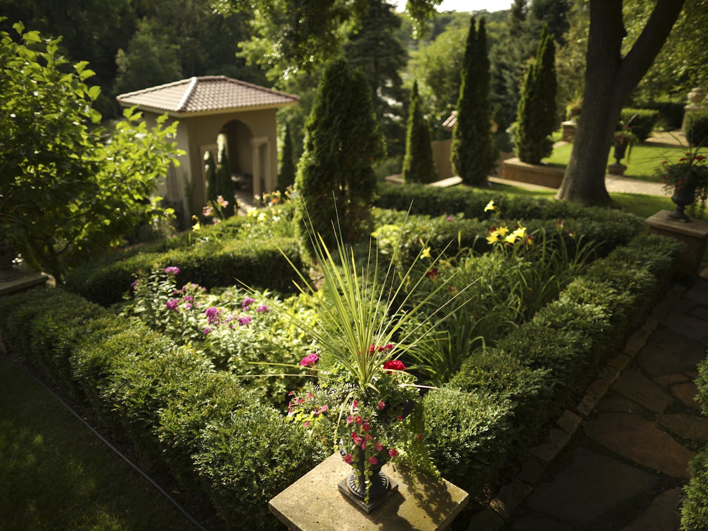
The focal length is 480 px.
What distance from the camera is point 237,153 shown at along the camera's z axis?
19.6 metres

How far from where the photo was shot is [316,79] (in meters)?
24.1

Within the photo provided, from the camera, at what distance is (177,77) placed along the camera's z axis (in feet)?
91.9

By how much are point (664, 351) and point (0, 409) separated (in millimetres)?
5580

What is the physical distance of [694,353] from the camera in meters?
4.27

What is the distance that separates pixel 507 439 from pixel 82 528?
2.43m

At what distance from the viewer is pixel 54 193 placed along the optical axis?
439 cm

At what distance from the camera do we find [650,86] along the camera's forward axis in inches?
543

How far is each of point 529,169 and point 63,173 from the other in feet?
33.6

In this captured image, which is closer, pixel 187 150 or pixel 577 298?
pixel 577 298

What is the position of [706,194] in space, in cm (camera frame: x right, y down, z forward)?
(408, -83, 556)

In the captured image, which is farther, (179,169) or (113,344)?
(179,169)

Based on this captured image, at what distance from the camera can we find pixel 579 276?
14.4ft

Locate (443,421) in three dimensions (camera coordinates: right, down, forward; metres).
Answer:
(0.49, 0.85, 2.62)

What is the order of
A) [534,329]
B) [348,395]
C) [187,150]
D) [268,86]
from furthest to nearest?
[268,86] → [187,150] → [534,329] → [348,395]

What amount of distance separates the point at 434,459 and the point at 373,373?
28.4 inches

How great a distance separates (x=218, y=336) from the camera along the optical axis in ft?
12.3

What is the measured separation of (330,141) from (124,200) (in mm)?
2484

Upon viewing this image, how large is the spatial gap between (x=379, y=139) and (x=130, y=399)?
14.8 feet

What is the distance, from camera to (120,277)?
485 cm

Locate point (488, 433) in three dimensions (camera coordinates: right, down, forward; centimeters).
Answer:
(71, 89, 256)

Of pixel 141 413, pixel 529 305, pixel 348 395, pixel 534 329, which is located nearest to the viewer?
pixel 348 395
